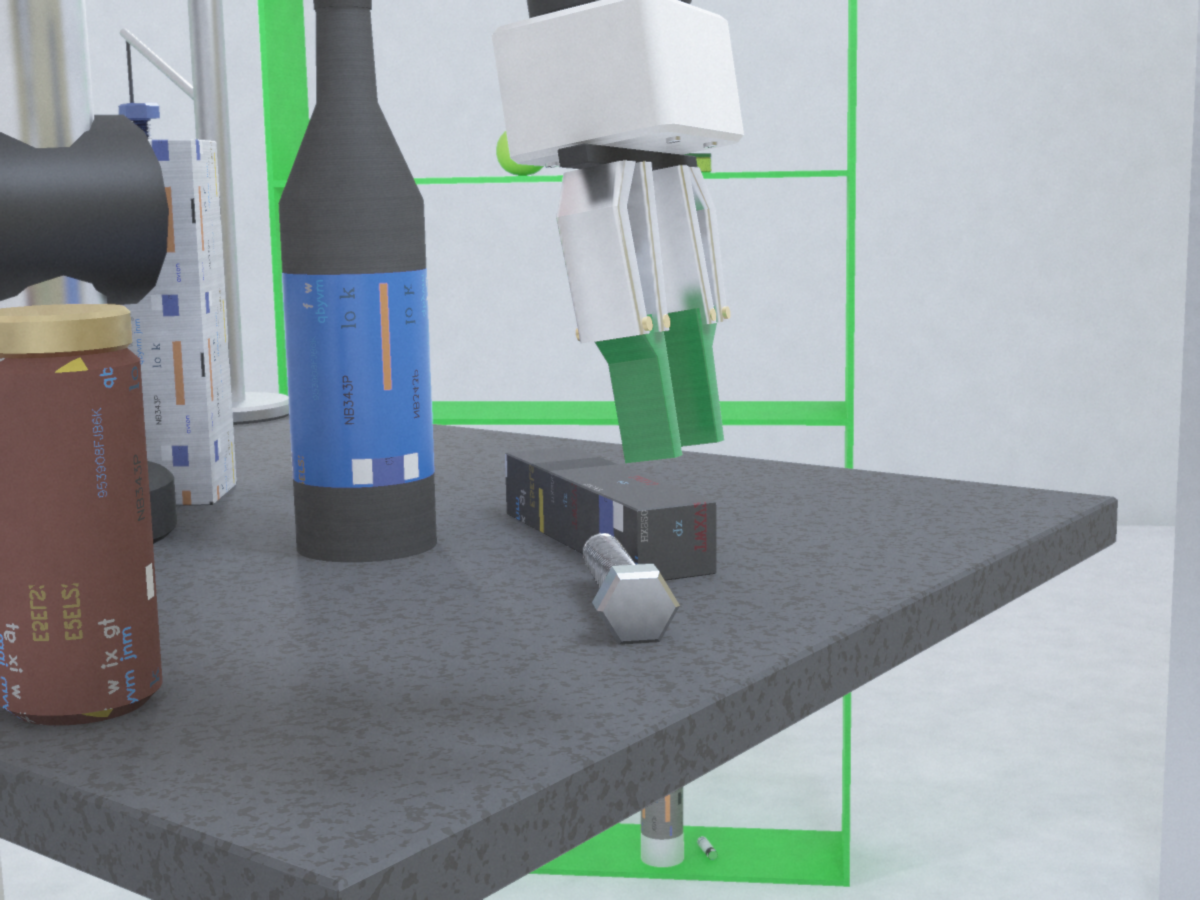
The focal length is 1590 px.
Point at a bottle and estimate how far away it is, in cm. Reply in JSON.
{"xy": [356, 316], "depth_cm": 80.8}
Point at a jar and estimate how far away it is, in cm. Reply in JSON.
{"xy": [74, 518], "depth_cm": 57.2}
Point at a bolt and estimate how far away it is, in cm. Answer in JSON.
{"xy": [628, 593], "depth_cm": 67.2}
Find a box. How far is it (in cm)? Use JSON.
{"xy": [612, 507], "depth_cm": 79.5}
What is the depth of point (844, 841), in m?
2.130
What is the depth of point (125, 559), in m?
0.587
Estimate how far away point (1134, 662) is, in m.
3.077
